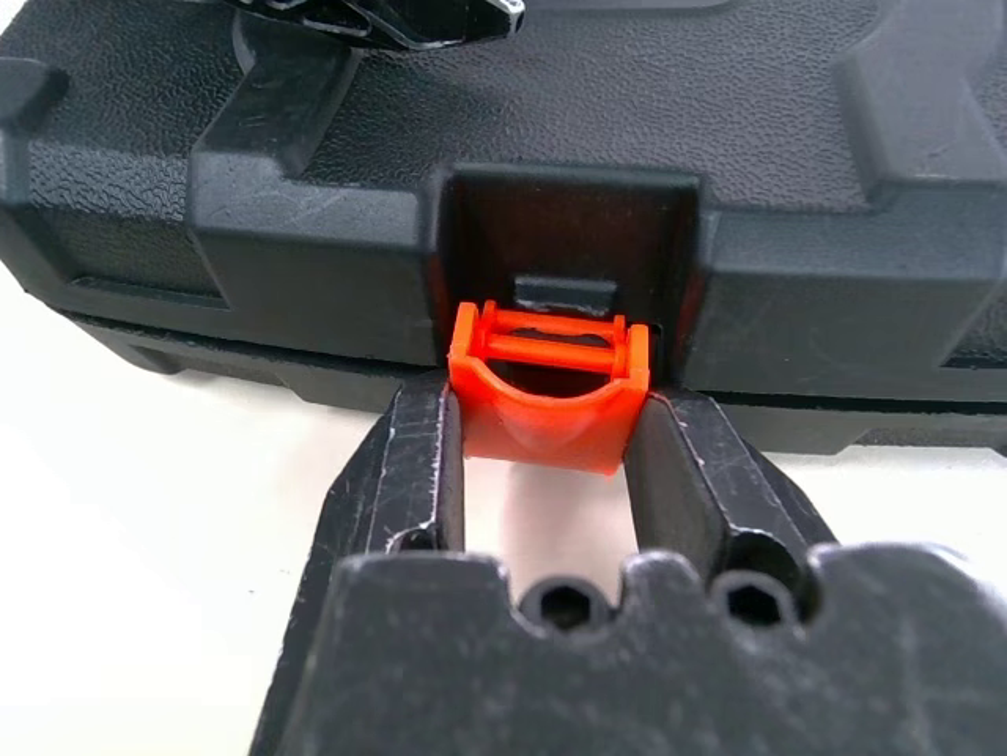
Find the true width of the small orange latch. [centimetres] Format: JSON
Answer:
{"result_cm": 2.7}
